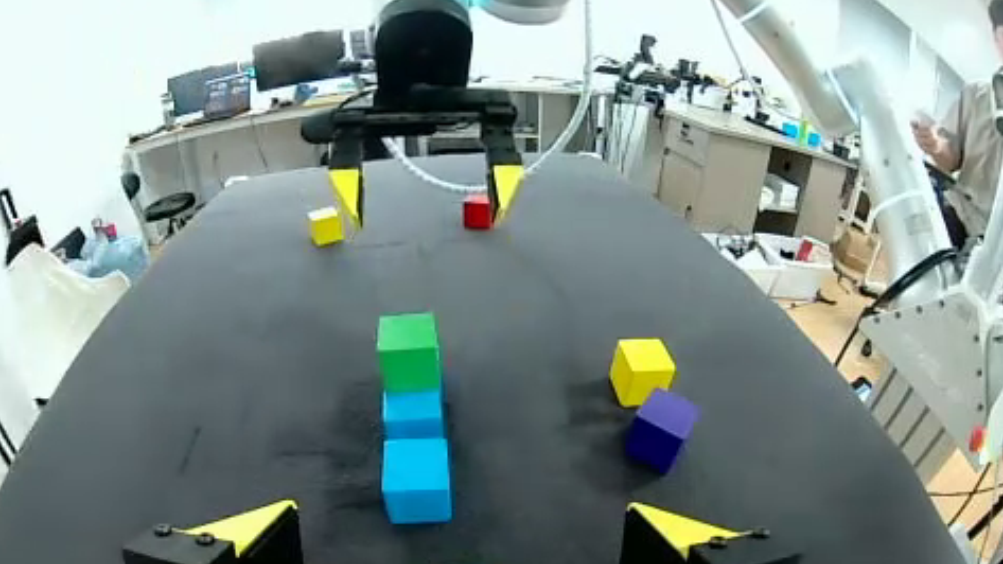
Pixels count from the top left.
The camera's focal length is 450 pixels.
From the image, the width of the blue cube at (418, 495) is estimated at 3.0 cm.
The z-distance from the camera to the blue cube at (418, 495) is 19.4 cm.
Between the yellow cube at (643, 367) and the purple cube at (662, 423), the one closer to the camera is the purple cube.
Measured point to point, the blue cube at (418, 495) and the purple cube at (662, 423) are 13.1 cm apart.
